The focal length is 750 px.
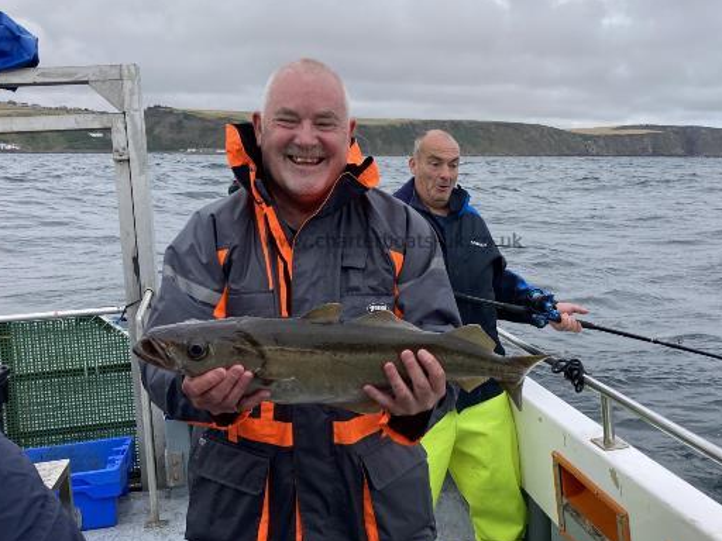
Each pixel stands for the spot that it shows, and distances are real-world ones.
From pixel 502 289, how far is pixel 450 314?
2591 mm

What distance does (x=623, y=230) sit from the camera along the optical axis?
35.0 meters

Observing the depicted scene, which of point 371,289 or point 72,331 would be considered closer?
point 371,289

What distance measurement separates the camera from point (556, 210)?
44.8 meters

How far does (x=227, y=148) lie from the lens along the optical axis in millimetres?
2925

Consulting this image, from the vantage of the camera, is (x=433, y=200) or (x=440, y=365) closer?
(x=440, y=365)

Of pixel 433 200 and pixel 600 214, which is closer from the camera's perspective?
pixel 433 200

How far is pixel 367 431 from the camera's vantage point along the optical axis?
2.86m

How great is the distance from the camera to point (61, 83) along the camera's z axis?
5721 millimetres

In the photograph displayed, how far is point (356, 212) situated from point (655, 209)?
148ft

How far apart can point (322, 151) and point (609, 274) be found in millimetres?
22069

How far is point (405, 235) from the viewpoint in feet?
9.87

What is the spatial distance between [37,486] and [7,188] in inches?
2475

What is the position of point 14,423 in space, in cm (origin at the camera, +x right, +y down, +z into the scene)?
(-310, 137, 696)

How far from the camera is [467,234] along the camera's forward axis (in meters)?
5.16

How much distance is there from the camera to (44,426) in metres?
7.03

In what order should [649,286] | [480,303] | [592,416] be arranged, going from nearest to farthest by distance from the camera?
[480,303], [592,416], [649,286]

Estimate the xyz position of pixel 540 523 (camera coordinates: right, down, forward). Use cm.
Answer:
(126, 177, 530)

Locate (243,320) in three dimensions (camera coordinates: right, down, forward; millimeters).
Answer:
(-406, 172, 2634)

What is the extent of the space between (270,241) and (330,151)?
42 centimetres

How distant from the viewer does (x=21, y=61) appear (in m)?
5.61

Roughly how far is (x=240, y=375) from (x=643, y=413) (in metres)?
2.29

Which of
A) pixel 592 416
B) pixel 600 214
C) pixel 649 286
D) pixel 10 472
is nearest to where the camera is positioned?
pixel 10 472
